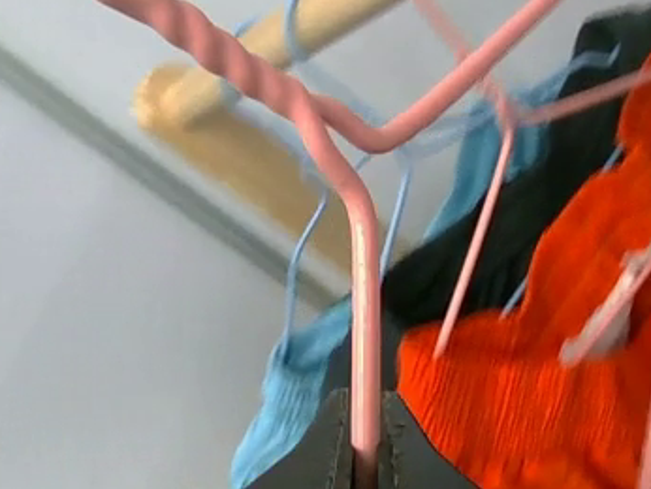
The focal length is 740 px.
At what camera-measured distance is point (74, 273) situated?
91.3cm

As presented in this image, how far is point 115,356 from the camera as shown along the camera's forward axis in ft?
3.05

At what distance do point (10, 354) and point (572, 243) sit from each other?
2.288 feet

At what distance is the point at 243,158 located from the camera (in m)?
0.46

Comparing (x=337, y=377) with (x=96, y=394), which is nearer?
(x=337, y=377)

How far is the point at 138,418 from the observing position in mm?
935

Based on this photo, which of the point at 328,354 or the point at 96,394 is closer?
the point at 328,354

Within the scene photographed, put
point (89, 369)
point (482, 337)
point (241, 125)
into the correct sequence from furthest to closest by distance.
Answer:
point (89, 369) > point (241, 125) > point (482, 337)

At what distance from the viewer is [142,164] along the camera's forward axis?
99.3cm

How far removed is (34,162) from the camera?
903 millimetres

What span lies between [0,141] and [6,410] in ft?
1.02

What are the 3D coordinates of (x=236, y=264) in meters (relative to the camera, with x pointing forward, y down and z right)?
(1.066, 0.022, -0.127)

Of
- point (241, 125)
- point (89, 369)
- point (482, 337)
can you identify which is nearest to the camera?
point (482, 337)

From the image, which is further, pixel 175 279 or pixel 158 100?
pixel 175 279

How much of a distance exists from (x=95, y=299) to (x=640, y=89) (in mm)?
726

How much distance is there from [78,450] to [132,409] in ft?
0.27

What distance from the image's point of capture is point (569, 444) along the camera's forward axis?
34.4 cm

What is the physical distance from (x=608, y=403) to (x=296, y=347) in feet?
0.60

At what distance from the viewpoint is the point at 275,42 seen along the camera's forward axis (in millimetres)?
433

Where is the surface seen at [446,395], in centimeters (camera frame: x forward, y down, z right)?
(32.2, 6.5, 5.4)

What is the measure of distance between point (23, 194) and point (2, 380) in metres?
0.22

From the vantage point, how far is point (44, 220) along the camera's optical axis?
899 millimetres

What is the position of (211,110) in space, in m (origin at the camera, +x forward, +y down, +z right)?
(0.444, -0.082, -0.067)
